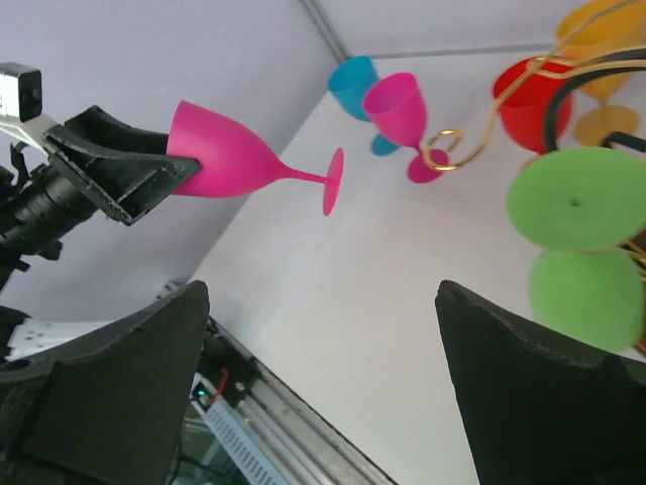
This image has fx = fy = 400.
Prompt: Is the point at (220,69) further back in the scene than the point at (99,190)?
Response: yep

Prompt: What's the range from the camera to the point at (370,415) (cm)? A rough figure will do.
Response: 51 cm

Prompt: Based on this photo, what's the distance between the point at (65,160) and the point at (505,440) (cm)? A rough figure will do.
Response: 37 cm

